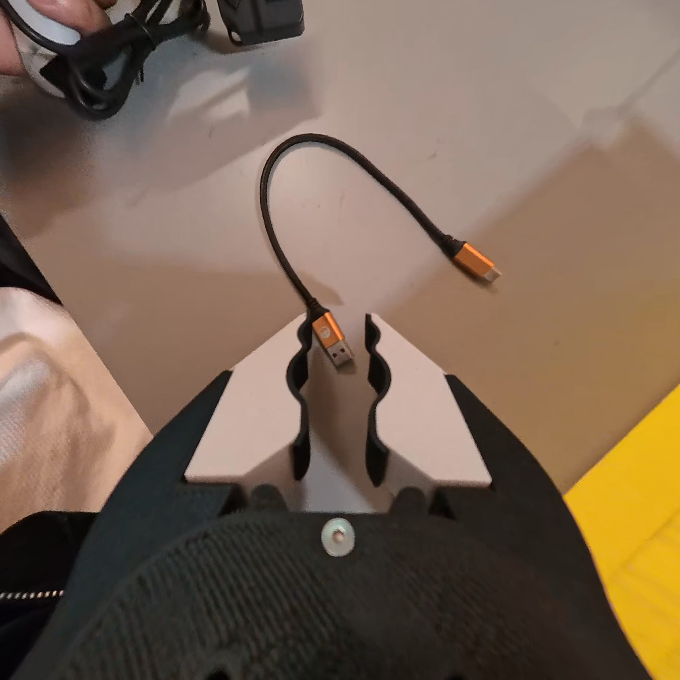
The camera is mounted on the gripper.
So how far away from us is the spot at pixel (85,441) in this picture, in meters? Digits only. 0.195
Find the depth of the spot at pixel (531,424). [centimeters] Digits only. 16.4
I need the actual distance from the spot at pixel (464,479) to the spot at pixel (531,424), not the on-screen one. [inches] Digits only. 5.2
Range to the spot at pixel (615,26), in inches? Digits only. 7.7
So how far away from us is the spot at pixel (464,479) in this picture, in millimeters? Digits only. 63
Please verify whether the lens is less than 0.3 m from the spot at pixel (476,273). Yes.
